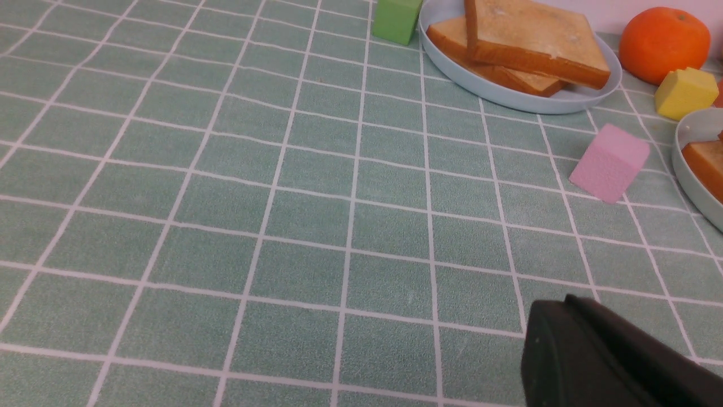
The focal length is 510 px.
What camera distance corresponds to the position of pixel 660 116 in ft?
1.56

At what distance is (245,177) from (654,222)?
0.28m

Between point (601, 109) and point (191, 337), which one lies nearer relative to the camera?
point (191, 337)

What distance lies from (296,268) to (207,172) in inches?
3.52

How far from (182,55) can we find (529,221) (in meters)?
0.29

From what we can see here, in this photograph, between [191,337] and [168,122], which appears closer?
[191,337]

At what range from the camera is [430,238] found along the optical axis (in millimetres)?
308

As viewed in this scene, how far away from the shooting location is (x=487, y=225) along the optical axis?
0.33m

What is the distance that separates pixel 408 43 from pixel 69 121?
11.13 inches

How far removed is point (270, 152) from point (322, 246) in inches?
3.35

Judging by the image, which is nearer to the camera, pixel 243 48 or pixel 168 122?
pixel 168 122

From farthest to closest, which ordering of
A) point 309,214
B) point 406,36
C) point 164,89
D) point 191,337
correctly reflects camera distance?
1. point 406,36
2. point 164,89
3. point 309,214
4. point 191,337

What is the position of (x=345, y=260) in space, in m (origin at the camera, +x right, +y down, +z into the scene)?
(-0.011, 0.028, 0.281)

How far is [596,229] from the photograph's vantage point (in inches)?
13.65

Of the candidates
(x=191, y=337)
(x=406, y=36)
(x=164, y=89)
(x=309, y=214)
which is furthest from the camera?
(x=406, y=36)

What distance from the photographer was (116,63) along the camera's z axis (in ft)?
1.22

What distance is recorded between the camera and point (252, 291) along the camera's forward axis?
0.25 metres

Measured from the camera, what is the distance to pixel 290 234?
11.31 inches

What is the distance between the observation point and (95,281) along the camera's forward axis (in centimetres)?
24.1

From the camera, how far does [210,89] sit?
0.37 m

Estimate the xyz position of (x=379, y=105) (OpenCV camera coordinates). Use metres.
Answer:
(0.012, -0.082, 0.403)

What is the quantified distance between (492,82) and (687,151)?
162mm

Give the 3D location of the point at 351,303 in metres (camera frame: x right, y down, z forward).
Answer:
(-0.007, 0.048, 0.262)
